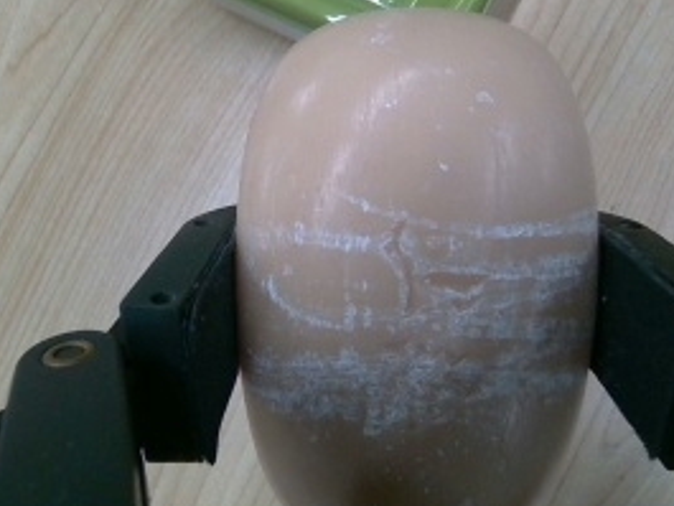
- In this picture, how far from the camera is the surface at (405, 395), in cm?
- The depth is 6.7 centimetres.
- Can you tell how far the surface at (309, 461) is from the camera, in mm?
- Approximately 72 millimetres.
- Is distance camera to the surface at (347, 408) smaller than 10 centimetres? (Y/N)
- Y.
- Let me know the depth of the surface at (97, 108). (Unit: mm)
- Roughly 177 millimetres.
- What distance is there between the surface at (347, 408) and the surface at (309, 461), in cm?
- My estimate is 1.0 centimetres.
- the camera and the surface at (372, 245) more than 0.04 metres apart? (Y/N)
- Y.
